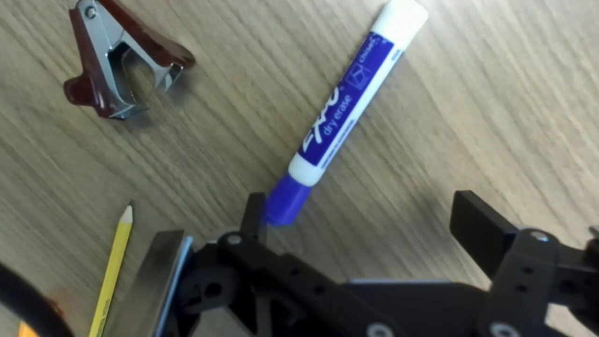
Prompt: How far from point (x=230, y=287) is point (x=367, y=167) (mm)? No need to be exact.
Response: 101

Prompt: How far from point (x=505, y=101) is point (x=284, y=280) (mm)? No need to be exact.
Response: 148

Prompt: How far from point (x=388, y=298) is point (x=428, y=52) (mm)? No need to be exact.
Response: 125

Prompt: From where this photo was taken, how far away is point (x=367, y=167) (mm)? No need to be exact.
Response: 186

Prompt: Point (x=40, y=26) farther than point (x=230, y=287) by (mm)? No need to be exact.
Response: 67

